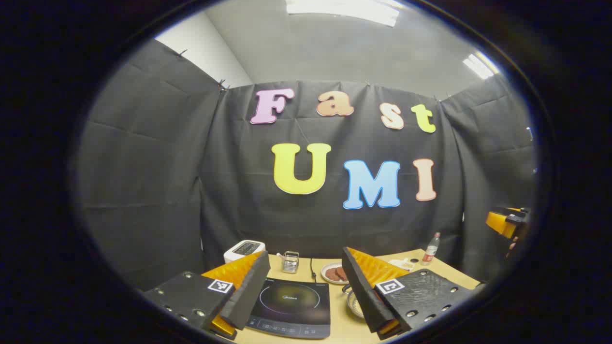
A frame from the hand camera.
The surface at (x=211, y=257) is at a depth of 32 inches.
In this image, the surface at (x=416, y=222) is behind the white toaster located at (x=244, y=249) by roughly 11 inches.
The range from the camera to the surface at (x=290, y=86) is 40 inches.
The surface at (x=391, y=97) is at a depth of 39 inches.
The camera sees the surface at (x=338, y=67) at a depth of 69 inches.
